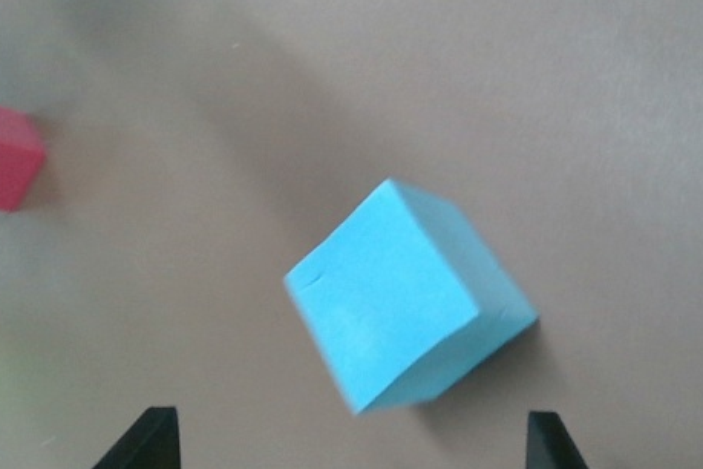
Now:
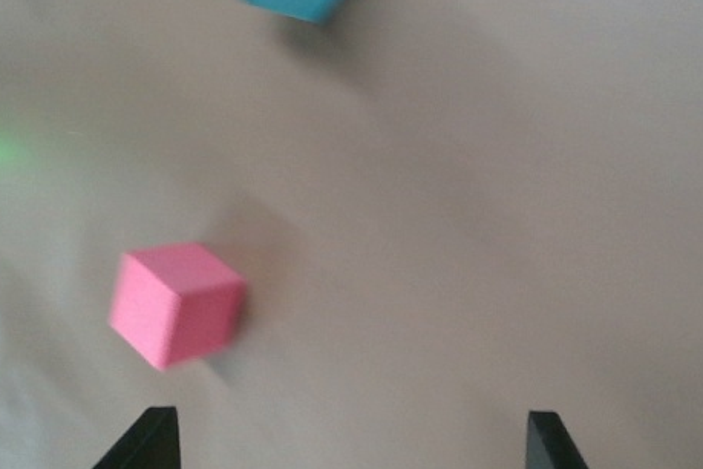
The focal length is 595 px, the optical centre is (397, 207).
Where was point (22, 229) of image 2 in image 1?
out of view
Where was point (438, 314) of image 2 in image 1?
out of view
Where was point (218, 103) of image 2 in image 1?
[262, 457]
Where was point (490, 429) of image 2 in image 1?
out of view
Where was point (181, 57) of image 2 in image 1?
[213, 374]
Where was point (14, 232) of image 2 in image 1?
out of view
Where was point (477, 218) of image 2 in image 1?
out of view
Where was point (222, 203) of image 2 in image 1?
out of view
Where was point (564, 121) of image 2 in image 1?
out of view
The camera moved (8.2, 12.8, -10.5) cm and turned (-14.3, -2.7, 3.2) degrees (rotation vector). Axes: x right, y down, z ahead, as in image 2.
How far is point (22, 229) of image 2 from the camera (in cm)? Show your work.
In image 1: out of view, so can't triangulate
Depth by eye: about 61.0 cm
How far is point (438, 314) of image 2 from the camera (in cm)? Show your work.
In image 1: out of view, so can't triangulate
Depth by eye: about 34.4 cm
